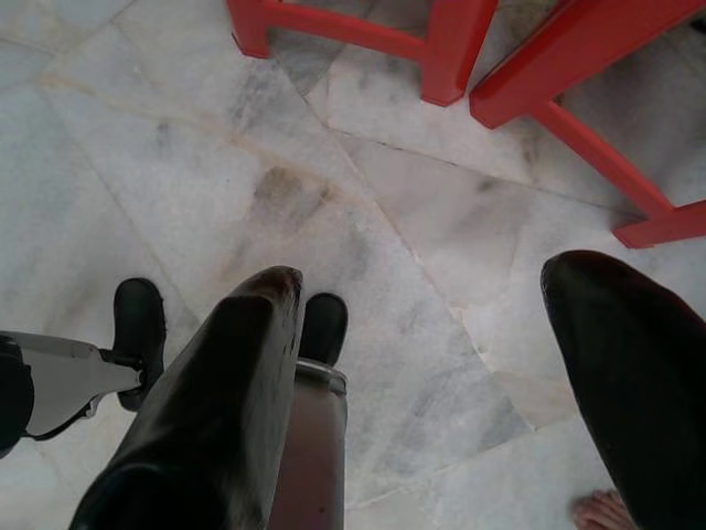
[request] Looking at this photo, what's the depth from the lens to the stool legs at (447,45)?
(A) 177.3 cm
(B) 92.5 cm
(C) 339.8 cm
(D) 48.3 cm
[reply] D
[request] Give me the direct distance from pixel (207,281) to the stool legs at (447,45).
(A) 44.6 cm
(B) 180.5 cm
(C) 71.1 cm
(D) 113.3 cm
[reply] A
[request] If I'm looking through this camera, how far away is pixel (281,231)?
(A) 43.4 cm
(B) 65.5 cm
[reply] B
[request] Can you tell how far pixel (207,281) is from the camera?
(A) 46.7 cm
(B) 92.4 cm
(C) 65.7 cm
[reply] C
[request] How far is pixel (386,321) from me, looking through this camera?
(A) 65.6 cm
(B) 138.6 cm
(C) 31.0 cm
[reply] A
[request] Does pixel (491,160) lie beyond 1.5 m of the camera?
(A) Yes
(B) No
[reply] B
